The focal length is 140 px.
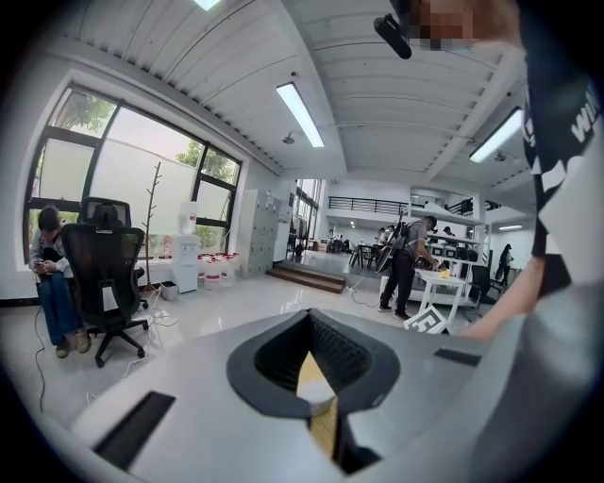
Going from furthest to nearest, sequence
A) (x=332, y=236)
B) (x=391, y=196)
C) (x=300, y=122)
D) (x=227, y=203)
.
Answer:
(x=332, y=236)
(x=391, y=196)
(x=227, y=203)
(x=300, y=122)

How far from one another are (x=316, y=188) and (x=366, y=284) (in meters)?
3.678

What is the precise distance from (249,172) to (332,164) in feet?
6.754

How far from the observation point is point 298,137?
2403mm

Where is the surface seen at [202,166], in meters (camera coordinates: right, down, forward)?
(-1.940, -1.410, 2.177)

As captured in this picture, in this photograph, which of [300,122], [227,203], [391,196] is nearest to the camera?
[300,122]

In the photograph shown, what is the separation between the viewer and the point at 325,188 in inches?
194.63

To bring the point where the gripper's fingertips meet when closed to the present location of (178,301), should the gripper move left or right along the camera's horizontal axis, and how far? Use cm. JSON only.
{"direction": "left", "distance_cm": 168.9}

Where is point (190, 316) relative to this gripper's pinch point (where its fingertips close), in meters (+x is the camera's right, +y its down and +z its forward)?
(-1.327, 0.819, 1.152)

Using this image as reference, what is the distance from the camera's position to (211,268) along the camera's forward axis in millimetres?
2030

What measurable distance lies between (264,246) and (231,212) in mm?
1097

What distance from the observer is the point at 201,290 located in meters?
1.925

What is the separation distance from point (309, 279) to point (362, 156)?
297.9 cm

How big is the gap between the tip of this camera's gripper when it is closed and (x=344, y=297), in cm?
279.6

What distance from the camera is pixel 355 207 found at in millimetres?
4686

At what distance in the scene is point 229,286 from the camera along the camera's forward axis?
229.4cm

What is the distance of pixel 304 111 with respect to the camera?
138.4 cm

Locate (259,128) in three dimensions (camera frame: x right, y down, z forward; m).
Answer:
(-0.866, -2.119, 2.213)

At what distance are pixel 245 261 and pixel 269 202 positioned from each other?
1.407 meters

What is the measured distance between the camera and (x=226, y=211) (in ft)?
9.703

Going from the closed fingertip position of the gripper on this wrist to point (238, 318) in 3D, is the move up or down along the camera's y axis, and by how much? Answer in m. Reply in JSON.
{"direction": "down", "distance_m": 0.885}

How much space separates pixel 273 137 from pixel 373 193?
141.63 inches

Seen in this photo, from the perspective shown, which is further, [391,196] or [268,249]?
[391,196]

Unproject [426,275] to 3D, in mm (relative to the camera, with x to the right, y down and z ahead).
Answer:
(1695, 494, 1615)

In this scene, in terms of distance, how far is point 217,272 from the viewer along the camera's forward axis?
210.1 cm

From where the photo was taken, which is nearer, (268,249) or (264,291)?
(264,291)

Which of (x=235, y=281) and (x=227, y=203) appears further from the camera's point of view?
(x=227, y=203)
